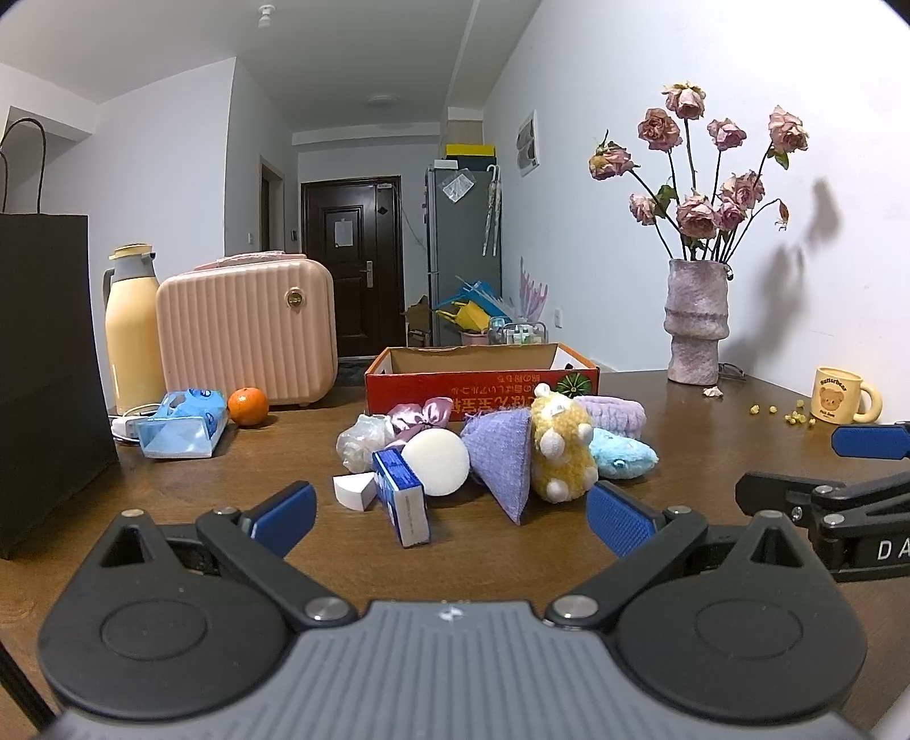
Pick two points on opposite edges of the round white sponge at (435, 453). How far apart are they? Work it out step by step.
True size ~ 6.0 cm
Opposite edges: (422, 431), (457, 489)
Size in pixels = sqrt((457 - 422)**2 + (489 - 431)**2) = 68 px
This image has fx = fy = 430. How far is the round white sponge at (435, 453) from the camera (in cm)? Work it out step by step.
Distance = focal length * true size / size in pixels = 430 * 6.0 / 68 = 37.9 cm
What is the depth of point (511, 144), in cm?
266.1
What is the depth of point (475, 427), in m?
0.412
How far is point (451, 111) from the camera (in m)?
3.485
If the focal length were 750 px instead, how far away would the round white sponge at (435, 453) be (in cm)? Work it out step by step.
Distance = focal length * true size / size in pixels = 750 * 6.0 / 68 = 66.2 cm
